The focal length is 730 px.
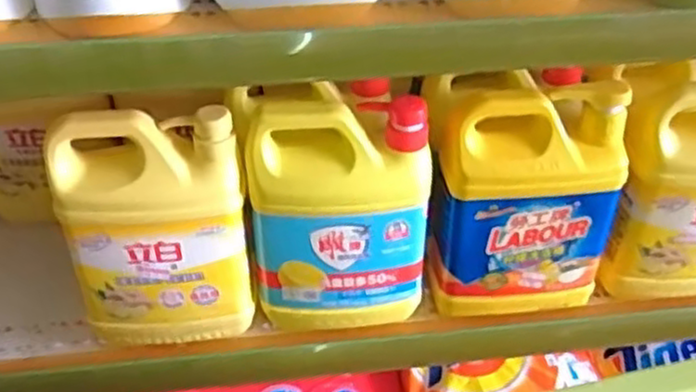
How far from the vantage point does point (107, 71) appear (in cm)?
45.0

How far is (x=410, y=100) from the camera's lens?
1.852 ft

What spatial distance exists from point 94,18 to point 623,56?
335 millimetres

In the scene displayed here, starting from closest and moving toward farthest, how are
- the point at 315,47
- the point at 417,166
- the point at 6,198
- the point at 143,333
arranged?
1. the point at 315,47
2. the point at 417,166
3. the point at 143,333
4. the point at 6,198

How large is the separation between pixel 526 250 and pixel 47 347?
0.434 m

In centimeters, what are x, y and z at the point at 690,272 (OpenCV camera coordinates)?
(31.4, 7.0, 67.0)

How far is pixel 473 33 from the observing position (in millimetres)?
473

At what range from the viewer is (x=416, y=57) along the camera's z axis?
0.476 meters

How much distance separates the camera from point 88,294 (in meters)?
0.609

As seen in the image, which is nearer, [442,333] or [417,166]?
[417,166]

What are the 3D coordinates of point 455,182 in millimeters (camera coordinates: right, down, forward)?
(87, -11, 592)

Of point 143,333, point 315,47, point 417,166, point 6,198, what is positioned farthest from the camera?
point 6,198

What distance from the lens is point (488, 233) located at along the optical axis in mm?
621

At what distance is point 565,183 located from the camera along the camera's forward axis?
591mm

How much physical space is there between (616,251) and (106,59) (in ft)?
1.544

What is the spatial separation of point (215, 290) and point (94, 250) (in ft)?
0.339

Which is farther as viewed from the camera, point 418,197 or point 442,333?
point 442,333

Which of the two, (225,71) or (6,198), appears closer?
(225,71)

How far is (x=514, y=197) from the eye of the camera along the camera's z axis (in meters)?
0.598

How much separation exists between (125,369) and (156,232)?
156 mm

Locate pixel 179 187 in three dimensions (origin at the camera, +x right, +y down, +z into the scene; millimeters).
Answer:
(-128, -7, 559)

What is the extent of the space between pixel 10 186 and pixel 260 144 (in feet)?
1.151

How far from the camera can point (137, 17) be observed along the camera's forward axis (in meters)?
0.444
